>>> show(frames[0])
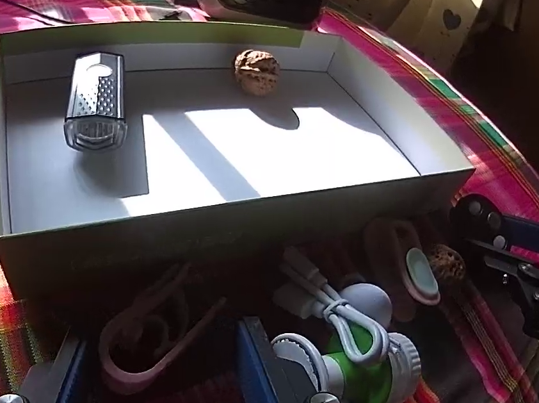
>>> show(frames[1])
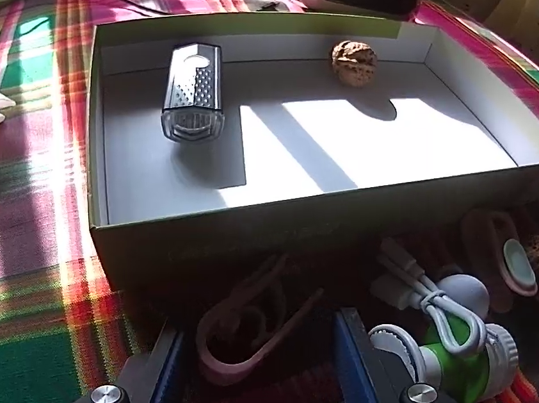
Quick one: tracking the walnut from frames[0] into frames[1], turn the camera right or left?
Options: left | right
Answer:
right
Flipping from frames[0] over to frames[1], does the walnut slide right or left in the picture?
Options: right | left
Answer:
right
